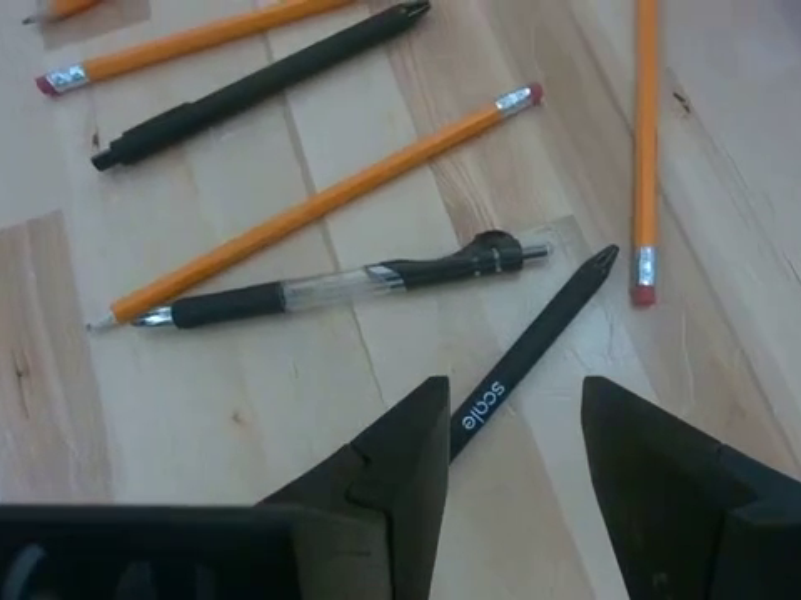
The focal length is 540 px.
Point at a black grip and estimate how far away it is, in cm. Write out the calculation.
Position in the image: (257, 300)
Opposite edges: (172, 315), (282, 296)
Apparent span = √((282 - 172)² + (315 - 296)²) = 112 px
Real span ≈ 3.8 cm
Distance from the camera = focal length × real span / apparent span = 540 × 3.8 / 112 = 18.3 cm
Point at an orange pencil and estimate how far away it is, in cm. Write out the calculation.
Position in the image: (336, 197)
Opposite edges: (91, 328), (539, 87)
Apparent span = √((539 - 91)² + (328 - 87)²) = 509 px
Real span ≈ 18.7 cm
Distance from the camera = focal length × real span / apparent span = 540 × 18.7 / 509 = 19.8 cm
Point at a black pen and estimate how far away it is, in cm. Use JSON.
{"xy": [191, 117], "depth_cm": 20.5}
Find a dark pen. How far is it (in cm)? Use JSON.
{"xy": [494, 255], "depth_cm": 18.7}
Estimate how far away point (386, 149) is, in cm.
20.7
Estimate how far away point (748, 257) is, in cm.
19.2
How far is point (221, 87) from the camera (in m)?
0.22
